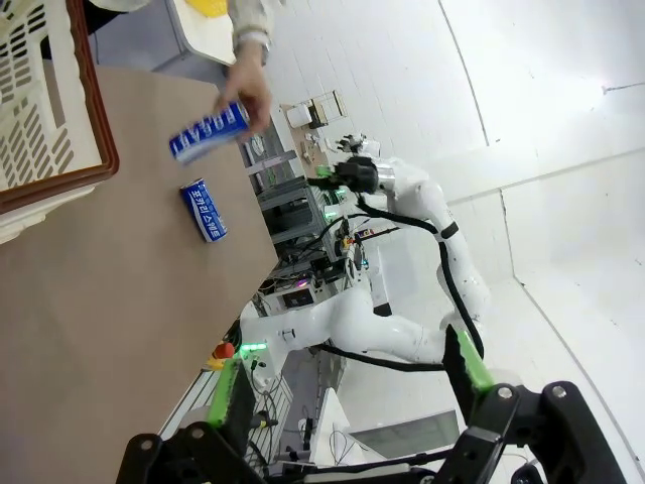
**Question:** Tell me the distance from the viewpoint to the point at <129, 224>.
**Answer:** Approx. 54.5 centimetres

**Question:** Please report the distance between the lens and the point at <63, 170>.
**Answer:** Approx. 27.9 centimetres

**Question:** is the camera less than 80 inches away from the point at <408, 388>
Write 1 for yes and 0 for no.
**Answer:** 0

